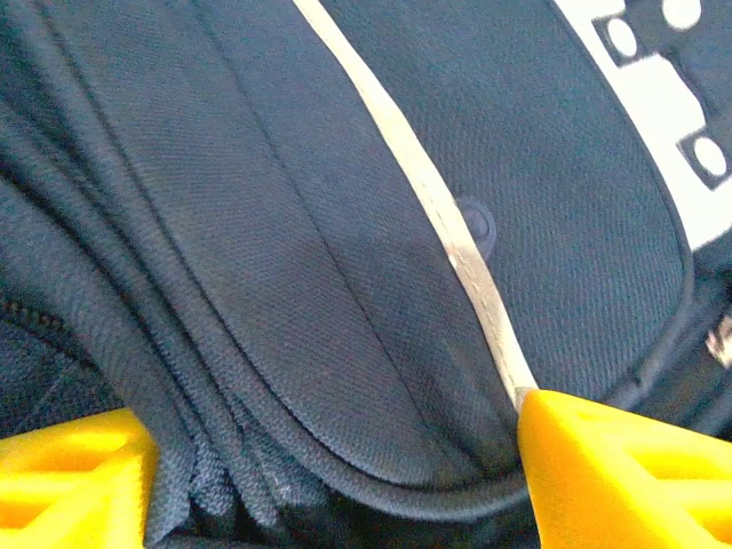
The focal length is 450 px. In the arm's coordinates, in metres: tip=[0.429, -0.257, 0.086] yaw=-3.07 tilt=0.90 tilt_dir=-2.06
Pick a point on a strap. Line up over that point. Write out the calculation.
Strap: pixel (430, 189)
Going straight down, the gripper lands at: (367, 411)
Error right in the image: about 0.021 m
Error up in the image: about 0.057 m
Image right, in the arm's axes = (cos(yaw), sin(yaw)) = (cos(-3.07), sin(-3.07)) = (-0.997, -0.072)
Image up, in the arm's axes = (-sin(yaw), cos(yaw)) = (0.072, -0.997)
Move = error right * image right + error up * image up = 0.021 * (-0.997, -0.072) + 0.057 * (0.072, -0.997) = (-0.017, -0.058) m
New position = tip + move = (0.429, -0.257) + (-0.017, -0.058) = (0.412, -0.315) m
Length of the move = sqrt((-0.017)^2 + (-0.058)^2) = 0.060 m
Lined up before moving (within 0.02 m)? 0.060 >= 0.02, so no
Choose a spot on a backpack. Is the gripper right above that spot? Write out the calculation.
Backpack: pixel (270, 203)
Going straight down, the gripper lands at: (367, 411)
Error right in the image: about -0.022 m
Error up in the image: about 0.045 m
Image right, in the arm's axes = (cos(yaw), sin(yaw)) = (cos(-3.07), sin(-3.07)) = (-0.997, -0.072)
Image up, in the arm's axes = (-sin(yaw), cos(yaw)) = (0.072, -0.997)
Move = error right * image right + error up * image up = -0.022 * (-0.997, -0.072) + 0.045 * (0.072, -0.997) = (0.025, -0.043) m
New position = tip + move = (0.429, -0.257) + (0.025, -0.043) = (0.454, -0.300) m
Length of the move = sqrt(0.025^2 + (-0.043)^2) = 0.050 m
Lined up (within 0.02 m)? 0.050 >= 0.02, so no
